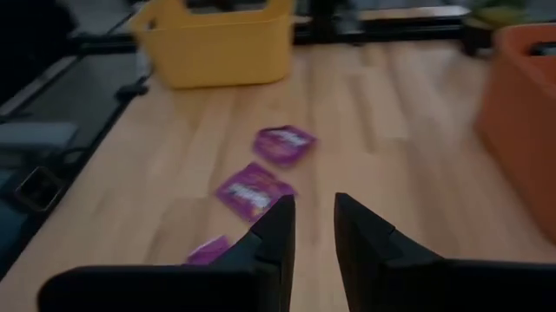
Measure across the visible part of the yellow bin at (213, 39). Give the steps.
Physical span ≈ 25.1 cm
Edges: (137, 44), (291, 44)
Span in pixels = 291 − 137 = 154 px
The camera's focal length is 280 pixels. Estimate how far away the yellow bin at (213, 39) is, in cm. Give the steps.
Depth = focal length × physical span / span in pixels = 280 × 25.1 / 154 = 45.6 cm
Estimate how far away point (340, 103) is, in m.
0.46
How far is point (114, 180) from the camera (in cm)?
38.2
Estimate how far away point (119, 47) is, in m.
0.65
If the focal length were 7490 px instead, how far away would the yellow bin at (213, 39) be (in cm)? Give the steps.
Depth = focal length × physical span / span in pixels = 7490 × 25.1 / 154 = 1220.8 cm
